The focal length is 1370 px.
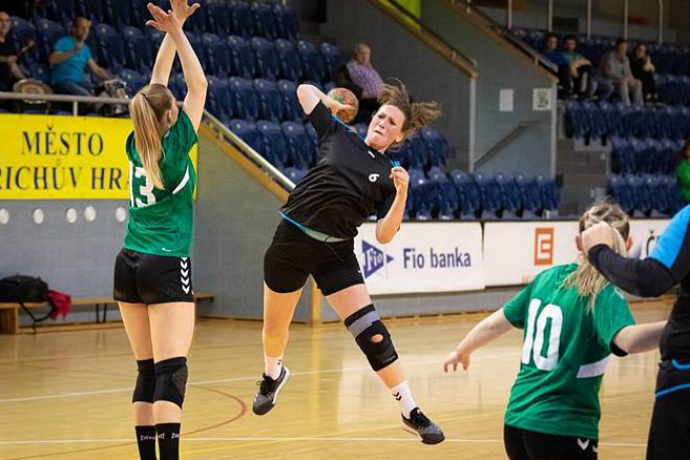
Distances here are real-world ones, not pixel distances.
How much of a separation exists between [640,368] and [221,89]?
7974 mm

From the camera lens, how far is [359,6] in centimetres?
2368

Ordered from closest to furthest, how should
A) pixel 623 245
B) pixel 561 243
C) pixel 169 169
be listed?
pixel 623 245 < pixel 169 169 < pixel 561 243

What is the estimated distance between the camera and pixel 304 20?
24.3m

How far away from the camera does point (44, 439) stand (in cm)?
922

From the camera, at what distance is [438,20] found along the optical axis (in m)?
24.6

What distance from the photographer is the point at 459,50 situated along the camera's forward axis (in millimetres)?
24007

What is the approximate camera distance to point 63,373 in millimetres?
12793

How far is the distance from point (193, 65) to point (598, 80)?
19.3 m

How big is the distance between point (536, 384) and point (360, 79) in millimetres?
16026

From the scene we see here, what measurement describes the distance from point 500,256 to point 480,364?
6267 mm

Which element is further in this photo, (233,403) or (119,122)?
(119,122)

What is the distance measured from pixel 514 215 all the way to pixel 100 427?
12527 mm

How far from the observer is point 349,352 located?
14679 mm

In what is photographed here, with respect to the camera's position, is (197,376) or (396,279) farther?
(396,279)

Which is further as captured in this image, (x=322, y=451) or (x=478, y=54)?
(x=478, y=54)

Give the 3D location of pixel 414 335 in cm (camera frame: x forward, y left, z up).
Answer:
(1670, -84, -128)

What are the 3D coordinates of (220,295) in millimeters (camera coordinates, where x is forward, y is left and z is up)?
(18274, 1662, -873)

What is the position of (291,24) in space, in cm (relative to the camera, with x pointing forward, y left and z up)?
(2224, 87, 332)

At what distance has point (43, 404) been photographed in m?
10.8

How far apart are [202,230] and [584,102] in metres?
8.79

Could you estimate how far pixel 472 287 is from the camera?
19763 mm

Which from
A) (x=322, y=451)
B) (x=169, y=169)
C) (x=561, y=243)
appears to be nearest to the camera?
(x=169, y=169)
